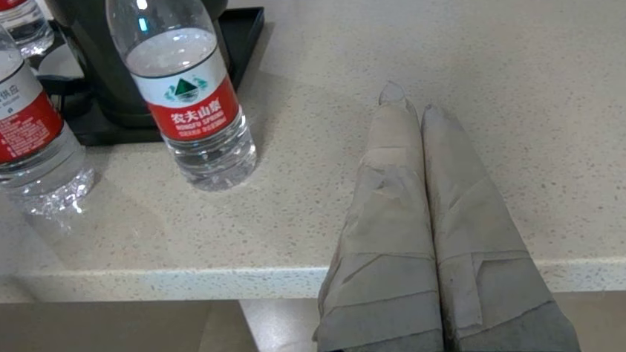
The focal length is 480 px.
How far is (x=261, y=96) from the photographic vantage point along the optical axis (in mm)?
484

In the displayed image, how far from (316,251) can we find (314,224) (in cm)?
2.4

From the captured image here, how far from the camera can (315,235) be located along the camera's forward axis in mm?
354

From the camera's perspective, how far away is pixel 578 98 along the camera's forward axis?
40.5 centimetres

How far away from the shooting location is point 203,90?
0.334m

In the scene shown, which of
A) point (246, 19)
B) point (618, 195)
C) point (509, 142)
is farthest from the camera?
point (246, 19)

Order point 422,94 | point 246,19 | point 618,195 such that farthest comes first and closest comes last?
point 246,19
point 422,94
point 618,195

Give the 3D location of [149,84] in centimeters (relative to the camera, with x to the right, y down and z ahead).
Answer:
(-10.6, -6.1, 32.8)

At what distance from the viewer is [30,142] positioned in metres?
0.380

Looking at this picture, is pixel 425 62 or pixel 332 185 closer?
pixel 332 185

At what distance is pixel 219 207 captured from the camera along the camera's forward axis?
391 mm

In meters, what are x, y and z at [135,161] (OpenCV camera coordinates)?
(-0.157, -0.014, 0.451)

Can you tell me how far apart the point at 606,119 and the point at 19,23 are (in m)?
0.645

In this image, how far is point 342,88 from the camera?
0.472m

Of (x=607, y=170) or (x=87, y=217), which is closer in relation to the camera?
(x=607, y=170)

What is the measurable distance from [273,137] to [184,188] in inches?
3.43

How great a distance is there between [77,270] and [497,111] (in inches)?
14.14

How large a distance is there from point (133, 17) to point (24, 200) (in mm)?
205

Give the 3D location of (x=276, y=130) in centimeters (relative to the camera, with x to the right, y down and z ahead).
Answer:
(-3.2, -4.3, 44.5)

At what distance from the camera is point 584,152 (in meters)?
0.359

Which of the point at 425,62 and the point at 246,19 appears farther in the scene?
the point at 246,19

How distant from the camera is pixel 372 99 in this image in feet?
1.486

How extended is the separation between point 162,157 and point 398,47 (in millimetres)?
265
